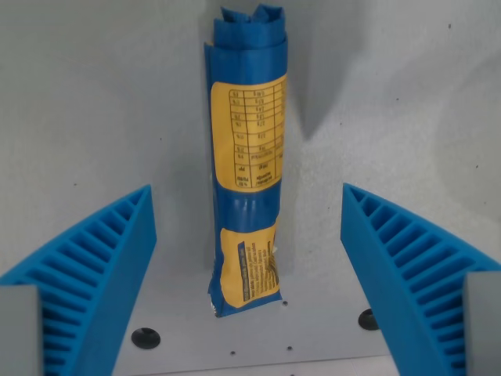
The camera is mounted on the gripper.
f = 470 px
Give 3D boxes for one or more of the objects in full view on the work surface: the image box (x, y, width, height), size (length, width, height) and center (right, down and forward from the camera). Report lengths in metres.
blue plastic food package: [205, 5, 82, 311]; [0.148, 0.035, 0.036]; [-0.001, -0.004, 0.221] m

